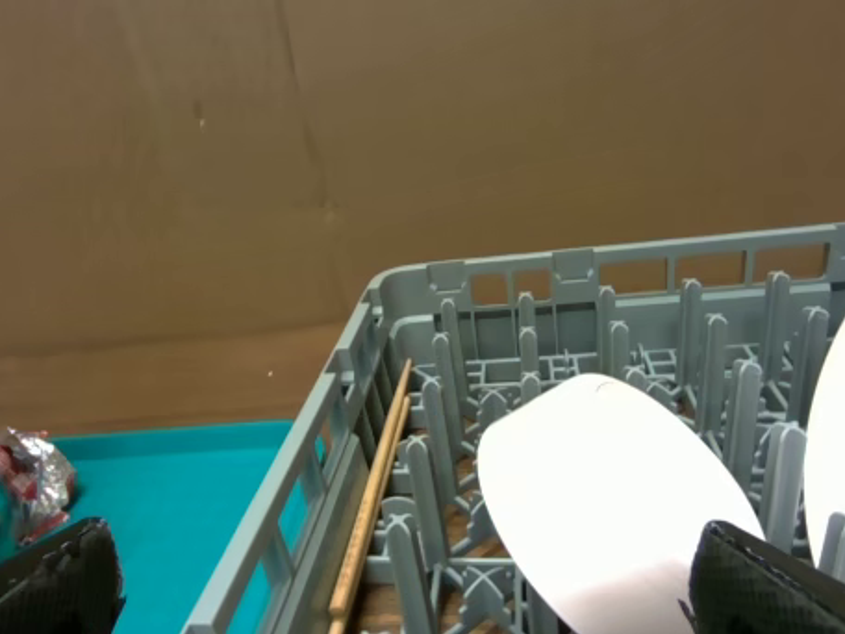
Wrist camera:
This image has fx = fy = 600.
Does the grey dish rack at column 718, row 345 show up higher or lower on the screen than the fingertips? higher
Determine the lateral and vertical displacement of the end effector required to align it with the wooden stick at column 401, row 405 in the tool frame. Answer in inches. 0.1 in to the left, 5.9 in down
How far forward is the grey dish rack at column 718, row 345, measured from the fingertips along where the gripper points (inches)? approximately 9.7 in
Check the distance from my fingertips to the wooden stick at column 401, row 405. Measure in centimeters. approximately 32.4 cm
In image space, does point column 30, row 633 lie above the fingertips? no
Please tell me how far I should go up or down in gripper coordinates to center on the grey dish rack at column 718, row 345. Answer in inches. 3.2 in down
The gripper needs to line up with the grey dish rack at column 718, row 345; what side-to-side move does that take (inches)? 7.2 in to the right
